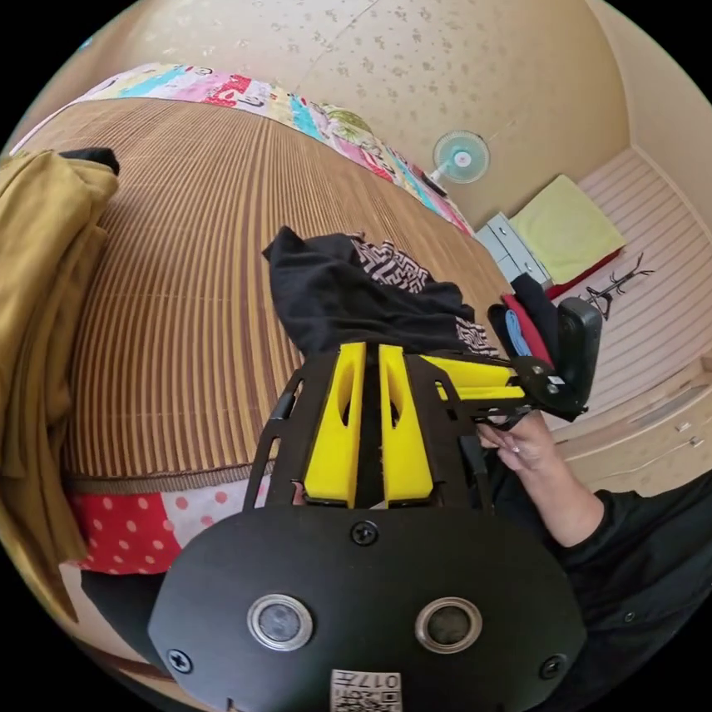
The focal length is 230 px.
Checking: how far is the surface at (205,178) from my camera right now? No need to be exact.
I'd say 0.31m.
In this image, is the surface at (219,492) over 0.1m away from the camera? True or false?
true
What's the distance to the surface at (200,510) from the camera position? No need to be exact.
0.16m.
